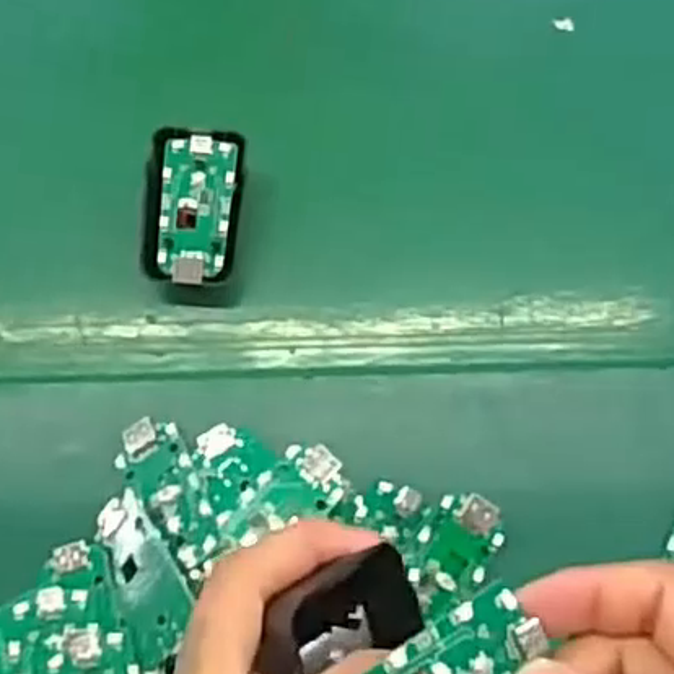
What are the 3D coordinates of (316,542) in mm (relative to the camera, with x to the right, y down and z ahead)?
(-6, 58, 297)

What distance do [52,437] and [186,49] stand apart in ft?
1.341

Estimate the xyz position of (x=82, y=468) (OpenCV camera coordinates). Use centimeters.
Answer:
(-10.4, 5.2, 41.9)

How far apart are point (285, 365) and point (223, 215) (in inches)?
2.80

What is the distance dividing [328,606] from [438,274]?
0.513m

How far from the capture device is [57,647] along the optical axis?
385 millimetres

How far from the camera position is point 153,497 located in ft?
1.324

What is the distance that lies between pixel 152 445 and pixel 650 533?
20.5 centimetres

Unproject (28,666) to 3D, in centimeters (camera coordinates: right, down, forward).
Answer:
(-11.2, 11.8, 38.6)

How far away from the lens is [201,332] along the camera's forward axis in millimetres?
445

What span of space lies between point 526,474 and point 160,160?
0.207 m

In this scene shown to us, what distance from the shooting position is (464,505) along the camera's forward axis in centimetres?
40.5

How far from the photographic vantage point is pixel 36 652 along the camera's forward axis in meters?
0.388

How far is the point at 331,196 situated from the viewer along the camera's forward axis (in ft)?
2.556

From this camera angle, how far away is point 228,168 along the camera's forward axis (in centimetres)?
43.3

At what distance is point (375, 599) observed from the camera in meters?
0.304

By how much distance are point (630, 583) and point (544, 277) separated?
1.803 ft

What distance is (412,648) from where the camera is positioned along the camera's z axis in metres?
0.264
